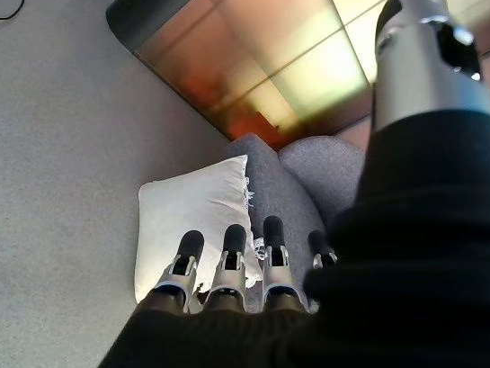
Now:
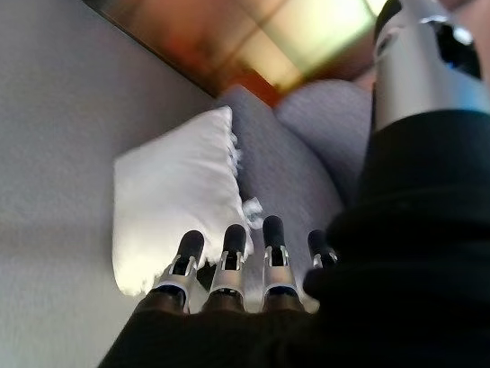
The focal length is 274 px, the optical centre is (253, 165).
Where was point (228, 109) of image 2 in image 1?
[246, 156]
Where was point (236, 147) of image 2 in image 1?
[248, 188]
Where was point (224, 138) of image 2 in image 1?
[241, 181]
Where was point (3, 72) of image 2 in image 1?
[55, 106]
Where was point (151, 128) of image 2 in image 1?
[168, 159]
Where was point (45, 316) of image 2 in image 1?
[78, 326]
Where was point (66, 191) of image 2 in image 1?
[100, 214]
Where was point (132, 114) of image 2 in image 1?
[154, 146]
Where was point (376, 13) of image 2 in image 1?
[368, 78]
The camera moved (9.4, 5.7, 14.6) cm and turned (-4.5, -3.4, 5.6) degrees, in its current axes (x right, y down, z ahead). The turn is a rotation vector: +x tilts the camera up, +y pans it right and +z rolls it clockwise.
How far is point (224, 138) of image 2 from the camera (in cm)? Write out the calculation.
In image 1: (241, 181)
Lens distortion: small
Corrected for the turn = (241, 181) rotated by (4.5, 3.4, -5.6) degrees = (258, 160)
Disparity in x = 258 − 224 = 34 px
Pixels from centre = 258 − 253 = 5 px
Depth = (focal length × move right − pixels from centre × move ahead) / disparity = (274 × 9.4 − 5 × 14.6) / 34 = (2575.6 − 73) / 34 = 2502.6 / 34 = 73.6 cm
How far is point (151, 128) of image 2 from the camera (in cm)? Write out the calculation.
In image 1: (168, 159)
Lens distortion: small
Corrected for the turn = (168, 159) rotated by (4.5, 3.4, -5.6) degrees = (184, 145)
Disparity in x = 184 − 151 = 33 px
Pixels from centre = 184 − 253 = -69 px
Depth = (focal length × move right − pixels from centre × move ahead) / disparity = (274 × 9.4 − (-69) × 14.6) / 33 = (2575.6 − (-1007.4)) / 33 = 3583 / 33 = 108.6 cm
